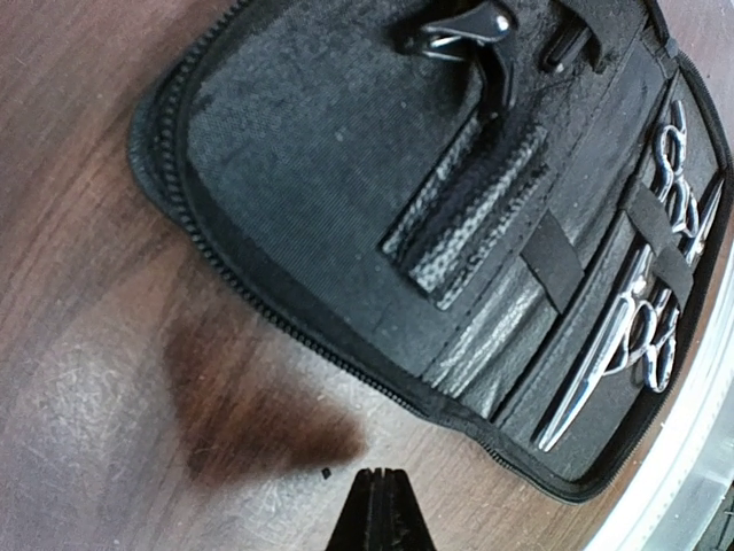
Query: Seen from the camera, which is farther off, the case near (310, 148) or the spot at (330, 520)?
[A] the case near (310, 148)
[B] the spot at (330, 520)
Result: B
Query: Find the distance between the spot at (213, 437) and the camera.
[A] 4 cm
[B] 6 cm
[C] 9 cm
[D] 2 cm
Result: C
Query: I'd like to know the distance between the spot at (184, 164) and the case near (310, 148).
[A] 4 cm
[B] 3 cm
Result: B
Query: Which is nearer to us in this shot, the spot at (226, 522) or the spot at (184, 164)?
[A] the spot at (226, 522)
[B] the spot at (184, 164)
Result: B
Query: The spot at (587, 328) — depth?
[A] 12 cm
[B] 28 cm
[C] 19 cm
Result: A
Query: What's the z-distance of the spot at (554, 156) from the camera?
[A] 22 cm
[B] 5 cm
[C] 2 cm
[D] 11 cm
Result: D
